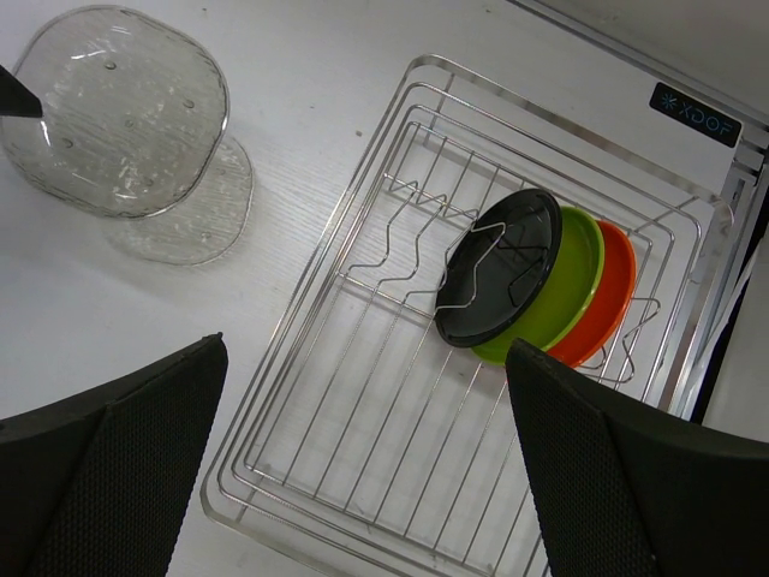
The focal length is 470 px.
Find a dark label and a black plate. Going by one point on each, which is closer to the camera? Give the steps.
Dark label: at (668, 101), depth ~ 52.2 cm
Black plate: at (513, 271), depth ~ 38.1 cm
Depths: 38.1 < 52.2
Closer: black plate
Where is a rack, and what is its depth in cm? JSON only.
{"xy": [369, 447], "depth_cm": 45.3}
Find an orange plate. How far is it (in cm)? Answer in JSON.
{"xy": [604, 313], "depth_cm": 34.4}
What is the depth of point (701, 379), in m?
0.538
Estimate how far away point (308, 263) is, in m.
0.464
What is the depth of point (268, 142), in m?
0.476
